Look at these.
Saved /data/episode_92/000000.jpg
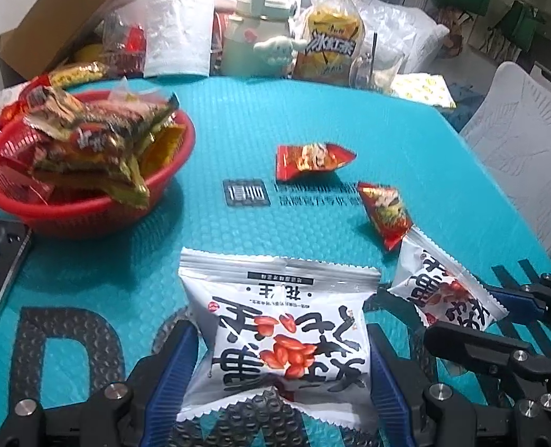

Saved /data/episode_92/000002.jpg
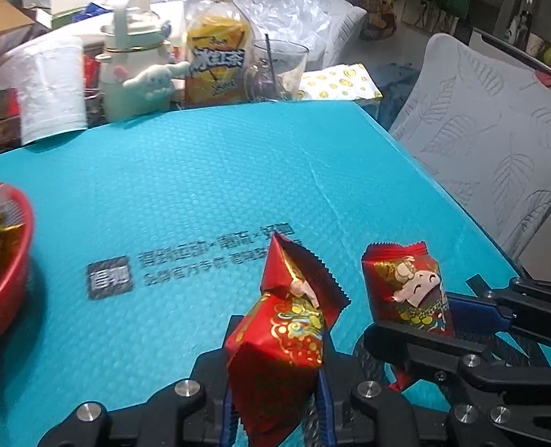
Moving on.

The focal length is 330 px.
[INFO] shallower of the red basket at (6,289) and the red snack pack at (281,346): red snack pack
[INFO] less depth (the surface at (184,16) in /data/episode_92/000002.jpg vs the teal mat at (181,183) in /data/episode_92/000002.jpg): teal mat at (181,183) in /data/episode_92/000002.jpg
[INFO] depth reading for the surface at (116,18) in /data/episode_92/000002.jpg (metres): 0.291
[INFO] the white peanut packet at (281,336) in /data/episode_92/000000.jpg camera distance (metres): 0.100
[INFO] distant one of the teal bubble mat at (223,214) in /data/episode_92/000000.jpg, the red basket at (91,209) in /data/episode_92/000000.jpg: teal bubble mat
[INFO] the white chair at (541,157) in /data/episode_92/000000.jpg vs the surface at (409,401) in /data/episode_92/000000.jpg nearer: surface at (409,401) in /data/episode_92/000000.jpg
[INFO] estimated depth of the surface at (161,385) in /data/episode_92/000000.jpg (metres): 0.076
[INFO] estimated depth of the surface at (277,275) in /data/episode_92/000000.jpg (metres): 0.119
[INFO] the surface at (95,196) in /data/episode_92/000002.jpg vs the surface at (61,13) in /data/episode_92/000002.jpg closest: surface at (95,196) in /data/episode_92/000002.jpg
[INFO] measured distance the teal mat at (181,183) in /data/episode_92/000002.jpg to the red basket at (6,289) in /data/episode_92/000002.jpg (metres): 0.199
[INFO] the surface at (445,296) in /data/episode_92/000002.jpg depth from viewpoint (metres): 0.126
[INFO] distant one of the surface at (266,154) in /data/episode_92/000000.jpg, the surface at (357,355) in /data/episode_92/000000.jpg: surface at (266,154) in /data/episode_92/000000.jpg
